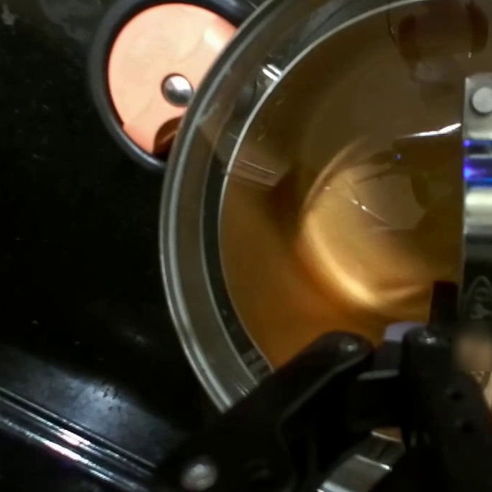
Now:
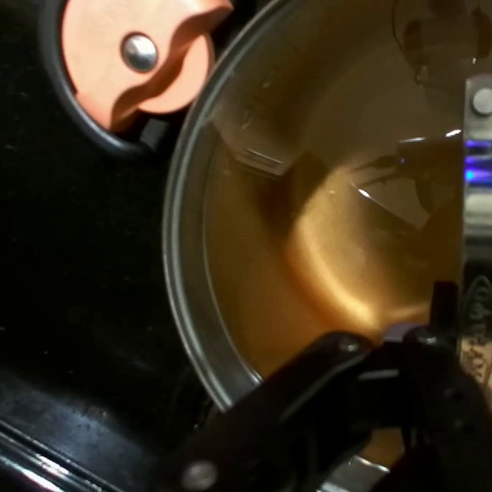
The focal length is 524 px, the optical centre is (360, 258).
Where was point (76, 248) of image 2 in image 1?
[101, 246]
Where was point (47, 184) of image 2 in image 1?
[72, 189]
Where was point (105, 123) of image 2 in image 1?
[148, 148]
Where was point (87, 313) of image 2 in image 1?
[114, 305]
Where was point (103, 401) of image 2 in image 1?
[132, 385]
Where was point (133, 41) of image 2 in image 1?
[172, 80]
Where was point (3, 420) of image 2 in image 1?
[40, 406]
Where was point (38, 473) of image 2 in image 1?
[77, 451]
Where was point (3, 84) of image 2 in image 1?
[26, 98]
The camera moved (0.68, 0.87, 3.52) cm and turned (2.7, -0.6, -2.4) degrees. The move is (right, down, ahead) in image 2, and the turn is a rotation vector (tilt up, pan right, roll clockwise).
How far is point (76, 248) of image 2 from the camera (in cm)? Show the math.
Match in image 1: (101, 246)
Lens distortion: small
Without the rotation = (101, 246) rotated by (-2.7, 0.6, 2.4) degrees = (108, 260)
Shift in x = 108 - 76 = 32 px
Pixels from centre = 108 - 360 = -252 px
Depth = (focal length * move right - pixels from centre * move ahead) / shift = (524 * 0.68 - (-252) * 3.52) / 32 = (356.32 - (-887.04)) / 32 = 1243.36 / 32 = 38.9 cm
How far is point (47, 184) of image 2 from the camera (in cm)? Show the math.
Match in image 1: (72, 189)
Lens distortion: small
Without the rotation = (72, 189) rotated by (-2.7, 0.6, 2.4) degrees = (83, 203)
Shift in x = 83 - 47 = 36 px
Pixels from centre = 83 - 360 = -277 px
Depth = (focal length * move right - pixels from centre * move ahead) / shift = (524 * 0.68 - (-277) * 3.52) / 36 = (356.32 - (-975.04)) / 36 = 1331.36 / 36 = 37.0 cm
